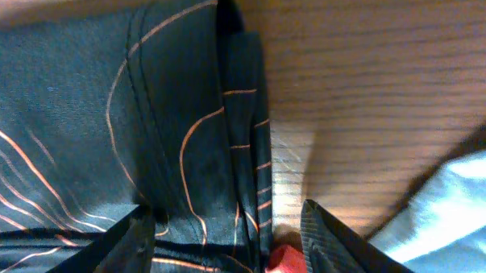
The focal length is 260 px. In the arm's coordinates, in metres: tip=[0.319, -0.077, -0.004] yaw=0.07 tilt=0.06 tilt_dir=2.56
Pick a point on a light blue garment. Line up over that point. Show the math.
Light blue garment: pixel (433, 237)
Spot straight below the gripper: (225, 222)
Error right in the picture ~ 0.071 m
Error up in the picture ~ 0.001 m
Picture right, in the arm's axes = (cos(yaw), sin(yaw)) = (cos(0.07), sin(0.07)) = (0.998, 0.070)
Picture up, in the arm's axes = (-sin(yaw), cos(yaw)) = (-0.070, 0.998)
Move = error right * picture right + error up * picture up = 0.071 * (0.998, 0.070) + 0.001 * (-0.070, 0.998) = (0.071, 0.006) m
New position = tip + move = (0.319, -0.077) + (0.071, 0.006) = (0.390, -0.071) m
Length of the move = sqrt(0.071**2 + 0.006**2) = 0.071 m
Lined up already (within 0.02 m)? 0.071 >= 0.02, so no
